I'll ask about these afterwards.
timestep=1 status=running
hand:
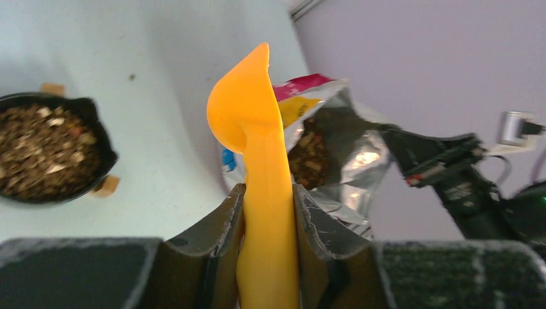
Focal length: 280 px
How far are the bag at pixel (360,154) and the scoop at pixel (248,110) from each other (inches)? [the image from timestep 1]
I'd say 11.1 in.
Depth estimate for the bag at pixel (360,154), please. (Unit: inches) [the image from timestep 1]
Roughly 16.0 in from the viewpoint.
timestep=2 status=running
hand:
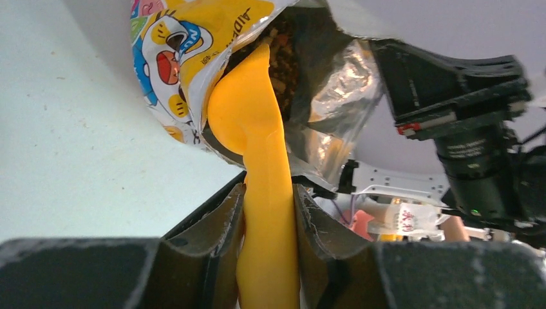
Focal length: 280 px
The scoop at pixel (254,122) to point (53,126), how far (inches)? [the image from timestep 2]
Somewhere around 10.9 in.
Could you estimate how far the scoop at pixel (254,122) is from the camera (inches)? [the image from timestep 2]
6.3 in.
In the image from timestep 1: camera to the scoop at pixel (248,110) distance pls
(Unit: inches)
The scoop at pixel (248,110) sits about 6.5 in away.
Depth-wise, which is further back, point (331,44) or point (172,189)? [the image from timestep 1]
Farther: point (331,44)
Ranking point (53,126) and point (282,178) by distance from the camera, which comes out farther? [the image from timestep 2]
Point (53,126) is further away.
